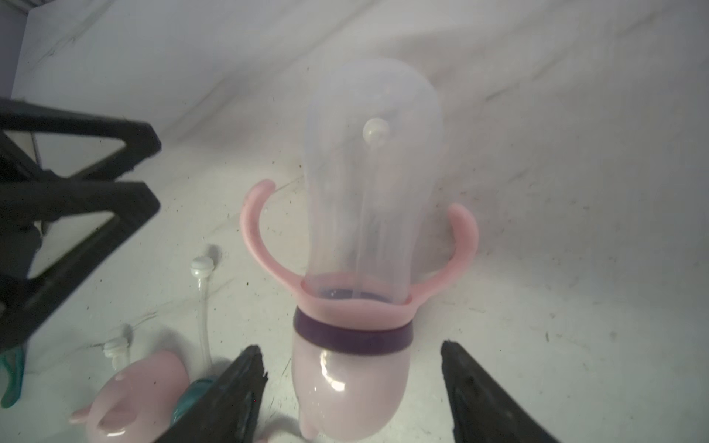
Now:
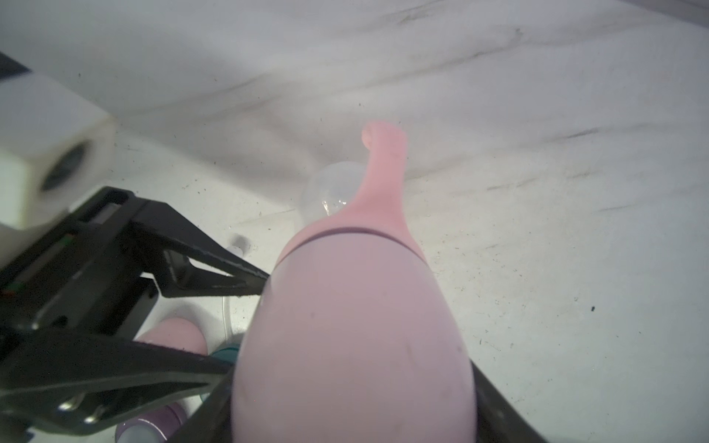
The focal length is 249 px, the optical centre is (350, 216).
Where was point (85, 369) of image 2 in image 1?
moved
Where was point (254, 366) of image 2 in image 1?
moved
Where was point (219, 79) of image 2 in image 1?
[188, 102]
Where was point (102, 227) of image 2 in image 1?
out of view
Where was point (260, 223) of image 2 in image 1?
[229, 227]
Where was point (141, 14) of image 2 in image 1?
[137, 78]
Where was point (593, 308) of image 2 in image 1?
out of view
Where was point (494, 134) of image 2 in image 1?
[475, 30]
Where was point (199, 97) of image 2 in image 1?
[175, 124]
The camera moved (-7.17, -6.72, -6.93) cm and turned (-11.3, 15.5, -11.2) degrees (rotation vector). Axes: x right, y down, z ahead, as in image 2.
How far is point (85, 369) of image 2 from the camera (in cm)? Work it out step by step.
In image 1: it moved, so can't triangulate
Depth by eye ≈ 9.0 cm
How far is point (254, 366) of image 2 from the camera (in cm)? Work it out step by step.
In image 1: it moved, so can't triangulate
Depth by eye ≈ 5.8 cm
